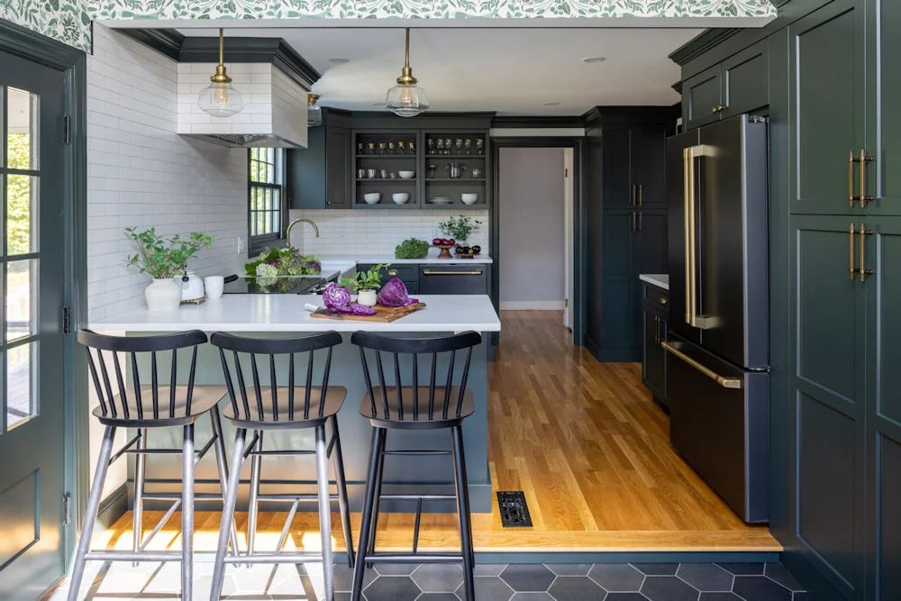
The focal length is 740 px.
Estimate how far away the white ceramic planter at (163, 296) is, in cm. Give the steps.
Edges: (144, 294), (181, 294)
Actual size ≈ 17.1 cm
Apparent size = 181 − 144 = 37 px
Distance from the camera = focal length × actual size / apparent size = 740 × 17.1 / 37 = 342.0 cm
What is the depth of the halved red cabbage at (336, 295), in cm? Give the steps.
Edges: (336, 282), (336, 312)
Actual size ≈ 13.0 cm
Apparent size = 312 − 282 = 30 px
Distance from the camera = focal length × actual size / apparent size = 740 × 13.0 / 30 = 320.7 cm
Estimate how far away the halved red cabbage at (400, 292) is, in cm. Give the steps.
Edges: (377, 301), (418, 301)
Actual size ≈ 19.0 cm
Apparent size = 418 − 377 = 41 px
Distance from the camera = focal length × actual size / apparent size = 740 × 19.0 / 41 = 342.9 cm
